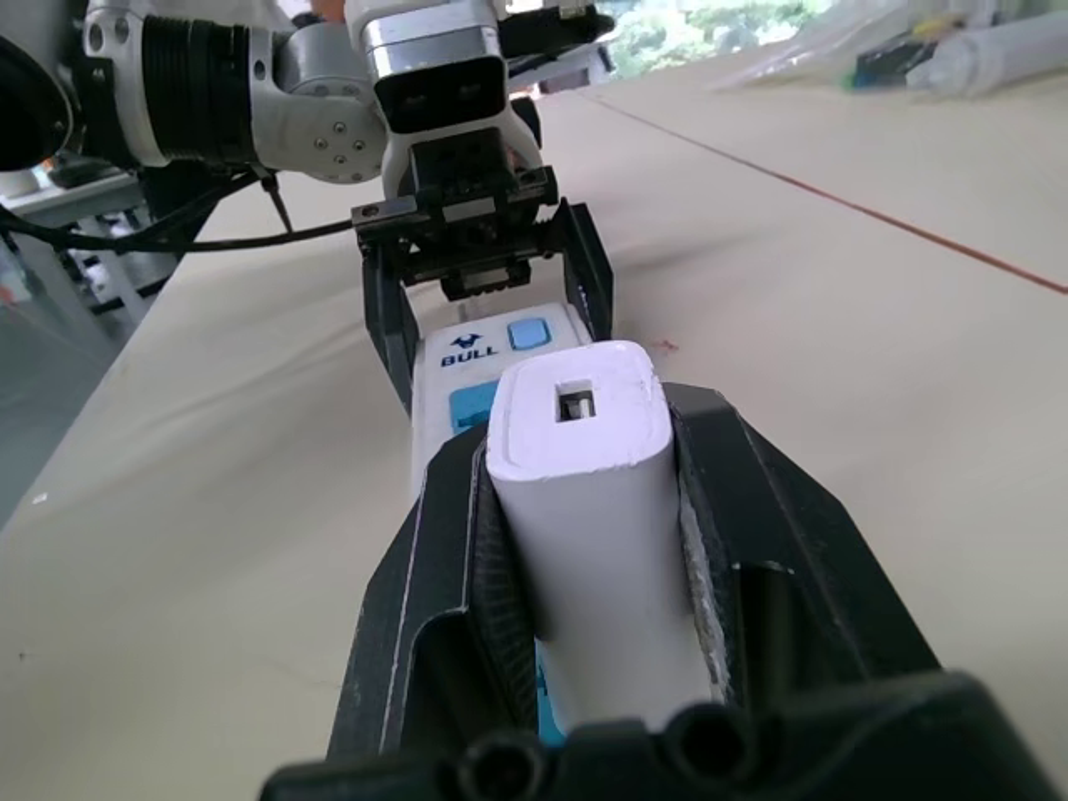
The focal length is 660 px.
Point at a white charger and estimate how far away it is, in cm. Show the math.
Location: (579, 454)
Edges: (522, 553), (678, 528)
Size in pixels = √((678 - 522)² + (553 - 528)²) = 158 px
True size ≈ 1.9 cm
Depth = focal length × true size / size in pixels = 660 × 1.9 / 158 = 7.9 cm
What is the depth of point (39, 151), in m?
0.251
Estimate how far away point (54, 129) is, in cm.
24.8
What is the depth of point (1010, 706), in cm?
11.6
